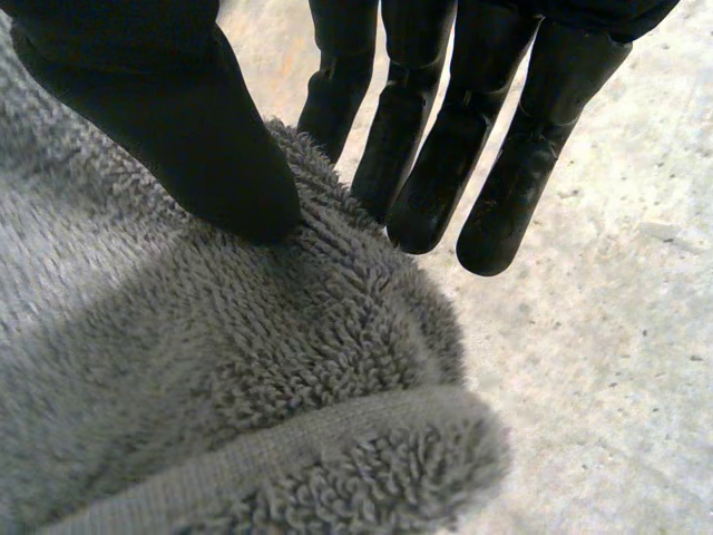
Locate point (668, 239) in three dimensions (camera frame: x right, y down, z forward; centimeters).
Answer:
(40.0, -3.1, 55.0)

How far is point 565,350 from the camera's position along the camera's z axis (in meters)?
0.572

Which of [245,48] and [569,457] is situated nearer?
[569,457]

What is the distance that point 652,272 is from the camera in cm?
55.1

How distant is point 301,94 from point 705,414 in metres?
0.743

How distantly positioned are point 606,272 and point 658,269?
0.193 ft

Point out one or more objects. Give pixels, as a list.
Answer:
- towel [222, 367]

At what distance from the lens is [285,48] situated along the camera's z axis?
804 millimetres

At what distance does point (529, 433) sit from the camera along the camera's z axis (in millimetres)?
571

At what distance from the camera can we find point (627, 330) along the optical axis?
0.551 metres

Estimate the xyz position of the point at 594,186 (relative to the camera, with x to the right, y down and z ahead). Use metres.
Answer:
(0.327, -0.104, 0.589)

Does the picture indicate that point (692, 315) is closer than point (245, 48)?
Yes

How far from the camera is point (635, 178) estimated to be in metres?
0.574

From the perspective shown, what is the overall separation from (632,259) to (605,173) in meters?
0.120

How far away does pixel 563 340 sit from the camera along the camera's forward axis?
1.885 feet

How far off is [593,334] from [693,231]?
6.95 inches

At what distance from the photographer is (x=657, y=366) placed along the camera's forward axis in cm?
53.4
